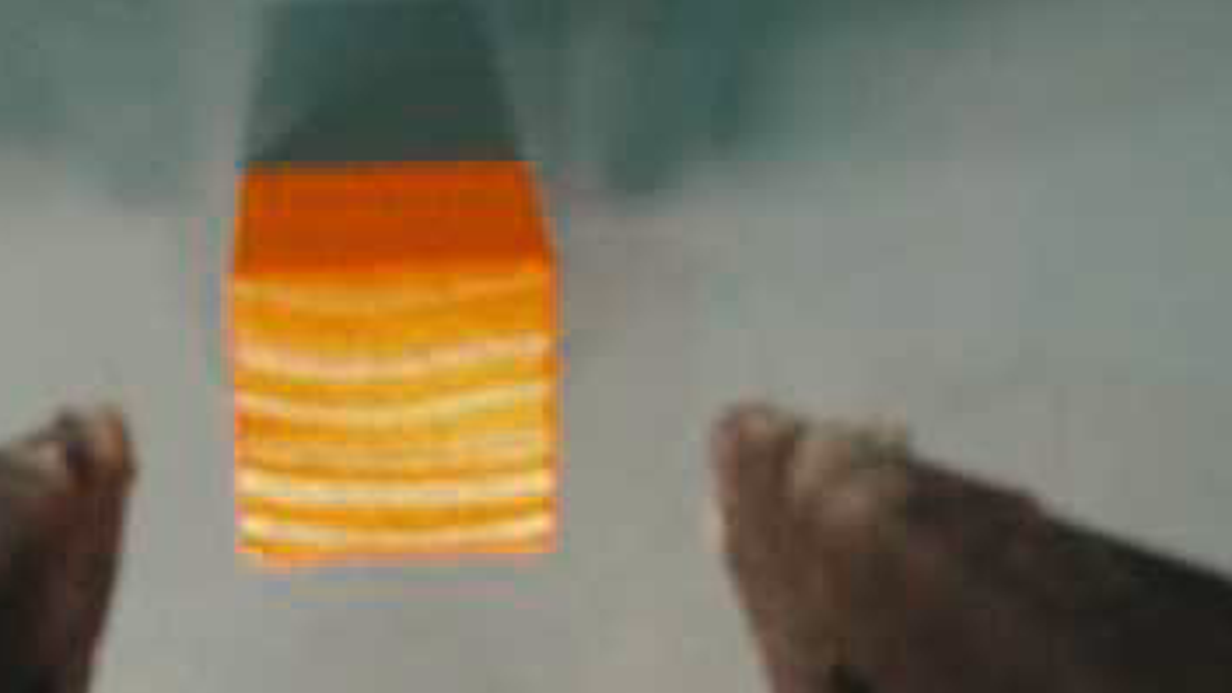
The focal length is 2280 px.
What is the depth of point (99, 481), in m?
0.154
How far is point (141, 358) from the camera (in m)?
0.193
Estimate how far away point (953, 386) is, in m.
0.197
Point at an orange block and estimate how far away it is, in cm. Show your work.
Position in the image: (390, 285)
Endpoints: (390, 167), (397, 559)
Apparent size = √((397 - 390)² + (559 - 167)²) = 392 px
Physical size ≈ 3.2 cm
Distance = focal length · physical size / apparent size = 2280 · 3.2 / 392 = 18.6 cm
